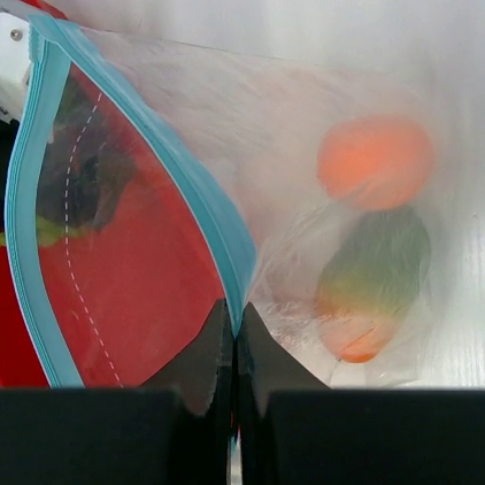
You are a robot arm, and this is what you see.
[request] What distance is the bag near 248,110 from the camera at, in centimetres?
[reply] approx. 38.8 centimetres
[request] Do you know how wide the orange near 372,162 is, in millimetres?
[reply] approx. 85 millimetres
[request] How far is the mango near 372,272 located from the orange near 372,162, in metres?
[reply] approx. 0.084 metres
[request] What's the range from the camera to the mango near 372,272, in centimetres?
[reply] approx. 33.8 centimetres
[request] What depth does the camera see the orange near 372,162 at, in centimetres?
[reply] approx. 34.1 centimetres
